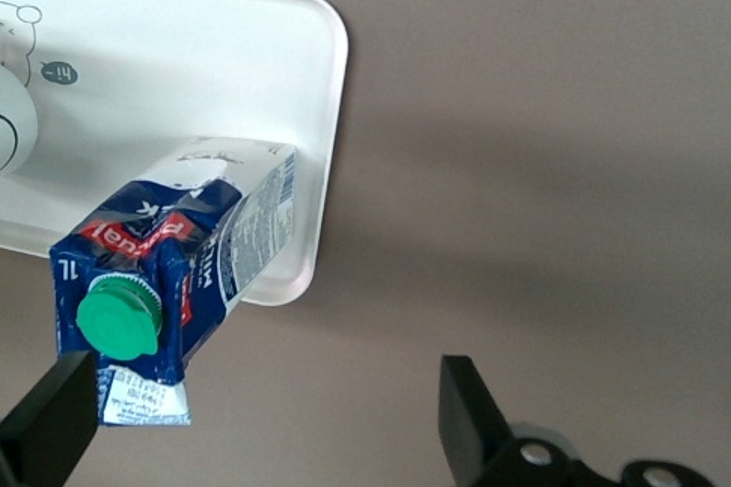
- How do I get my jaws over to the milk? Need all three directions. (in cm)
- left by 4.3 centimeters, up by 1.2 centimeters, forward by 7.3 centimeters
